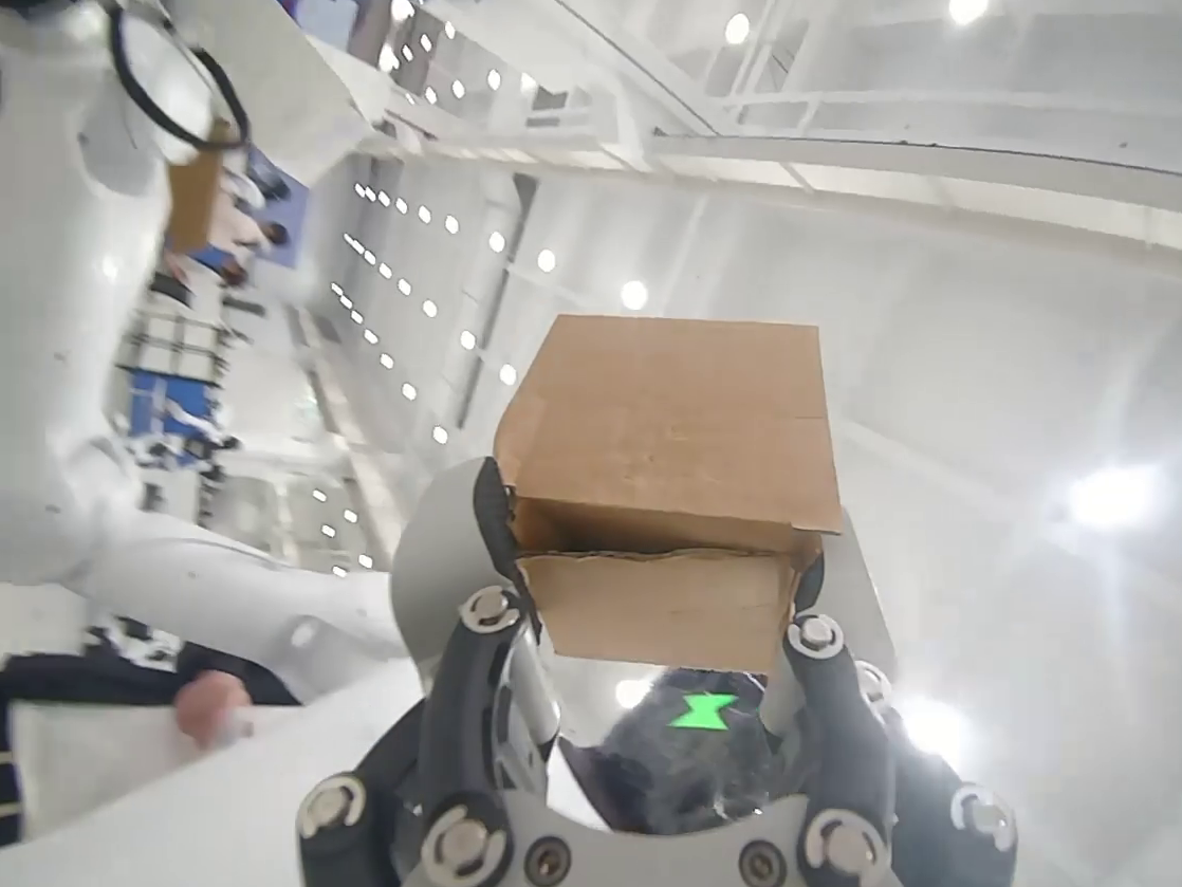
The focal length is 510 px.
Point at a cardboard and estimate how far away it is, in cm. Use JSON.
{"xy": [668, 467], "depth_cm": 11.4}
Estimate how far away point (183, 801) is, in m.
0.263
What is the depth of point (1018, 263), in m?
4.912
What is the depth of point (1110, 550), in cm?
480.7
